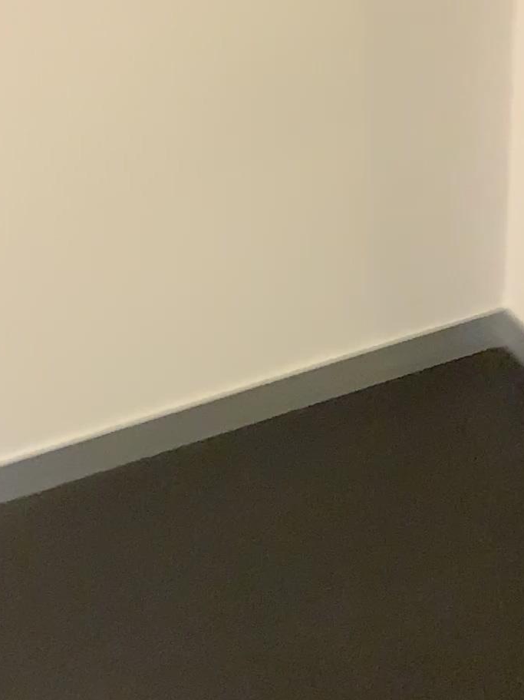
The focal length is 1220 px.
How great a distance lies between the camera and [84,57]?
5.68 feet

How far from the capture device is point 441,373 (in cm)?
226

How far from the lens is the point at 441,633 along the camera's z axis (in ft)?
5.81

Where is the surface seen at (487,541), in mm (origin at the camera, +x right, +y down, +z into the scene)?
(352, 299, 1912)

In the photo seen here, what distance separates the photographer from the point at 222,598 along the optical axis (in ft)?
6.10

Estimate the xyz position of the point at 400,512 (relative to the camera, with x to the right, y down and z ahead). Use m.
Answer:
(0.23, 0.26, 1.98)

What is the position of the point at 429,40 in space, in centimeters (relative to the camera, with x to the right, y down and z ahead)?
(26, -49, 192)

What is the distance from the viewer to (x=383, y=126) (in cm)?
197

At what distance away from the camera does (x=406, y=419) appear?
2162 millimetres

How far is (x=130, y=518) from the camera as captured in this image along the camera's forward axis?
202 cm

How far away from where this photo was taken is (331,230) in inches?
80.6

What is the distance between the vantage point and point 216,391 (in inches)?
84.0
